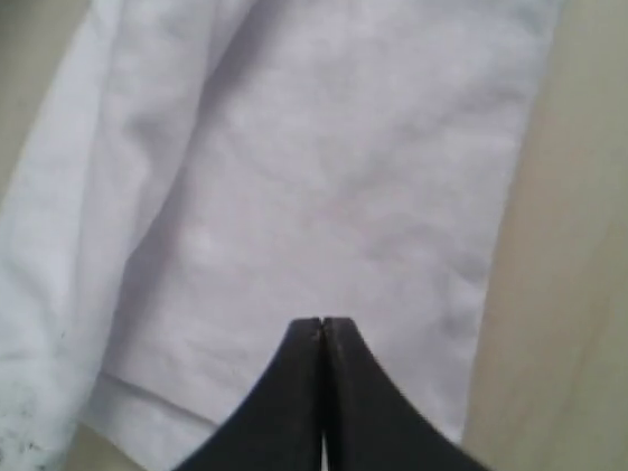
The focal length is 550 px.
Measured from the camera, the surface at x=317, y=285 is 17 cm away.
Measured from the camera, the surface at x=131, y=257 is 20 cm away.
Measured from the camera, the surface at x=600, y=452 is 14 cm away.
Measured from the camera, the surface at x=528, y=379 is 15 cm away.
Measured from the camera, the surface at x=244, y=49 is 18 cm away.
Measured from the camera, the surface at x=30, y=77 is 22 cm away.
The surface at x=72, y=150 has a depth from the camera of 21 cm.
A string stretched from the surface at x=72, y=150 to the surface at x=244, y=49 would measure 8 cm.
